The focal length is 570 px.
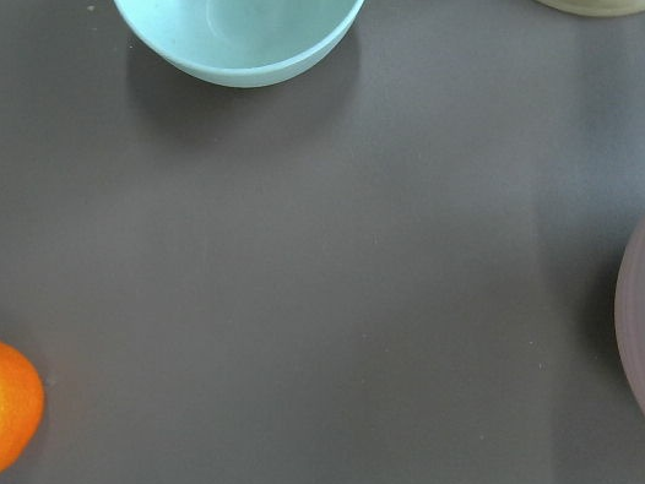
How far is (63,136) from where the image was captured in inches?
13.01

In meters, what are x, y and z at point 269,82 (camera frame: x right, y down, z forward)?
(-0.028, -0.083, 0.296)

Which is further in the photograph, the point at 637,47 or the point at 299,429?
the point at 637,47

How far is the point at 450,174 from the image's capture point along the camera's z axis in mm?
325

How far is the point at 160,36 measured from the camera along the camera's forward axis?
300mm

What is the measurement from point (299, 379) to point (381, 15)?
0.714ft

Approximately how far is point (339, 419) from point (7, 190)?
0.230m

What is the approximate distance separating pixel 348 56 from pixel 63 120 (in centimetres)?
17.2

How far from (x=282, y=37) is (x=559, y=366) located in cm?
24.0

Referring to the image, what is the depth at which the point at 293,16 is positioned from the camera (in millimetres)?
329

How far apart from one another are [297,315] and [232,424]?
6.8cm

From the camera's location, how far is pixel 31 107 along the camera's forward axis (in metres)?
0.333

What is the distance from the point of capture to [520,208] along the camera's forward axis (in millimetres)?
321

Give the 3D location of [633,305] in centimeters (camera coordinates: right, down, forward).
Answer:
(12.7, 2.6, 23.2)

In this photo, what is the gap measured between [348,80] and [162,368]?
19.6 centimetres

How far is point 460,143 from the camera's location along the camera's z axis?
0.327m

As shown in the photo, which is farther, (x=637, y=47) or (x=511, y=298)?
(x=637, y=47)

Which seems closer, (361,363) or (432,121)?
(361,363)

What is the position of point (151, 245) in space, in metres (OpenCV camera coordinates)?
(-0.097, 0.002, 0.320)

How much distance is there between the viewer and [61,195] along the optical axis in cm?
32.5

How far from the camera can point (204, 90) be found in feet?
1.096
